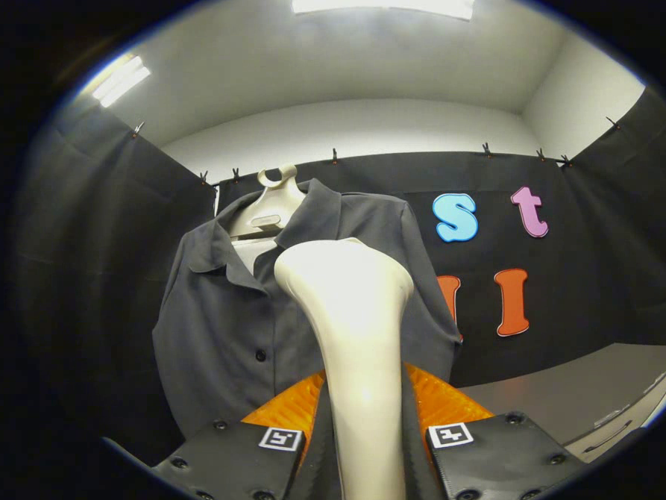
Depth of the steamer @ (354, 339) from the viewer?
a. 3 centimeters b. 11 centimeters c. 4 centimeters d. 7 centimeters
b
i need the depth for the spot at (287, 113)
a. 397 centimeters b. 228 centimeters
b
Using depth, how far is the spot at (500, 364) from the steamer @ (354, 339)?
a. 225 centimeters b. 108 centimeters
b
